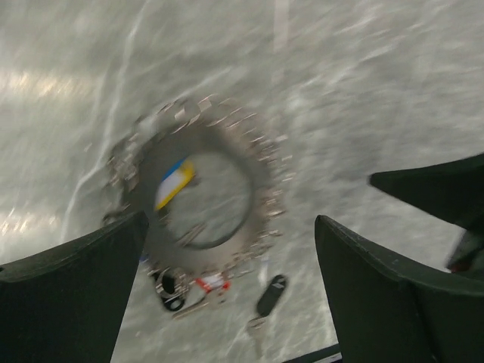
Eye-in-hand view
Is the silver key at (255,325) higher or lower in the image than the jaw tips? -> lower
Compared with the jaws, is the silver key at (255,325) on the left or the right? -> right
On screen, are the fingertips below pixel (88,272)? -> no
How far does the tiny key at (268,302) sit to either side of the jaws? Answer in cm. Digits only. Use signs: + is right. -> +3.4
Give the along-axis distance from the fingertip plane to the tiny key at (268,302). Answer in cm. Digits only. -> 2.0
